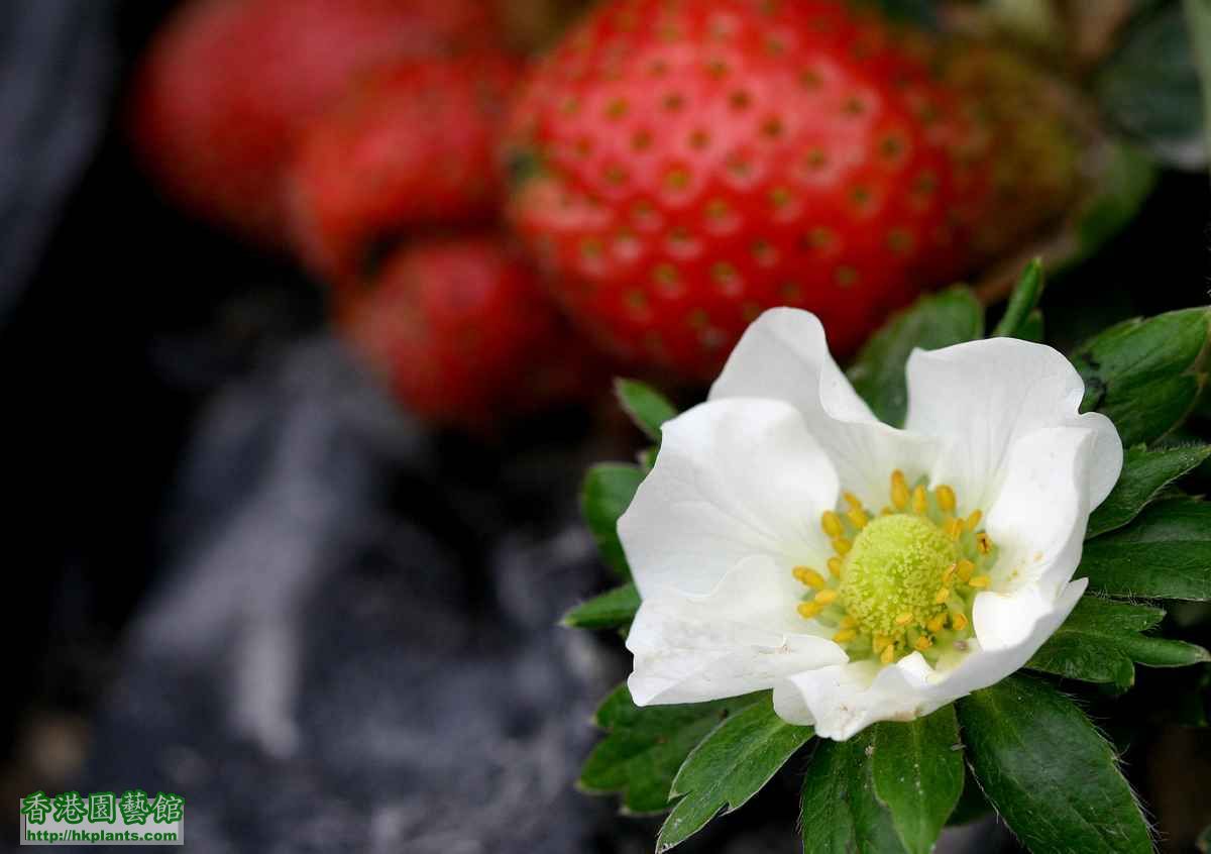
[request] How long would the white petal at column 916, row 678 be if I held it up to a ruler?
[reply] 17 millimetres, roughly.
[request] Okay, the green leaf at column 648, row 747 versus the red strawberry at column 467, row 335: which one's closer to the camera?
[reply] The green leaf is closer.
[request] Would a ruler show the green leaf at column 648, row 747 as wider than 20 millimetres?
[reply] Nope
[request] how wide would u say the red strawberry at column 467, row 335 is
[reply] 17 millimetres wide.
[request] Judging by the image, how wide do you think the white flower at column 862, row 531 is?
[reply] Something like 29 millimetres.
